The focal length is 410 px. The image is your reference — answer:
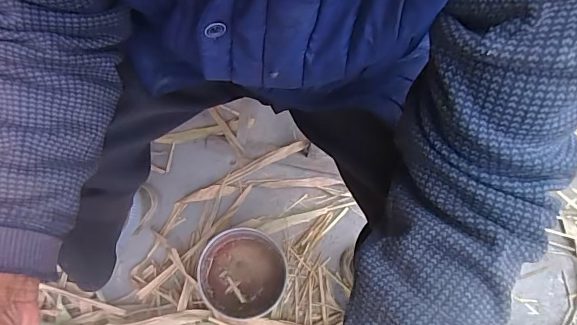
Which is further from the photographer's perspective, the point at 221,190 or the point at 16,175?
the point at 221,190

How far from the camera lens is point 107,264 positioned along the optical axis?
25.47 inches

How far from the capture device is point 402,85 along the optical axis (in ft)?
1.37

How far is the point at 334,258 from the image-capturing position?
0.83 m

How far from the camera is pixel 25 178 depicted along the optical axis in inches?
11.10

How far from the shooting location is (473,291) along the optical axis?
26.7cm

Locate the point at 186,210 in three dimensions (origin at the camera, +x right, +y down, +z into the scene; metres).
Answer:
(-0.212, 0.099, 0.833)

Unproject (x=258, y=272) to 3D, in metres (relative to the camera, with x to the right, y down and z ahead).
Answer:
(-0.059, 0.211, 0.777)

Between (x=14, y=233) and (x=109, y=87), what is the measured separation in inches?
5.85

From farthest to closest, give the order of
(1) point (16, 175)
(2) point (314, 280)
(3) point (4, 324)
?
(2) point (314, 280)
(1) point (16, 175)
(3) point (4, 324)

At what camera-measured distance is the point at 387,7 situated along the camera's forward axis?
0.24 meters

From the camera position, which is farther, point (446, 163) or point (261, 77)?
point (261, 77)

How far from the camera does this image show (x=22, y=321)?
0.879ft

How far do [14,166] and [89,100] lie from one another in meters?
0.08

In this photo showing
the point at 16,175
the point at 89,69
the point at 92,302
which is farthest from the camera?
the point at 92,302

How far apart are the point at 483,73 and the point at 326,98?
0.22m

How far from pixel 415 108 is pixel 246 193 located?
58.1cm

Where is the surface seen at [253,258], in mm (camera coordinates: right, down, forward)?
(-68, 187, 790)

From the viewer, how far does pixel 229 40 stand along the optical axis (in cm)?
29.8

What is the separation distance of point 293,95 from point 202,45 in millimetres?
175

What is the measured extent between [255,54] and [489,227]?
0.19m

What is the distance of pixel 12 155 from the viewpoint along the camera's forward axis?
285 mm

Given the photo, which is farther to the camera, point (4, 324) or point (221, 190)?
point (221, 190)
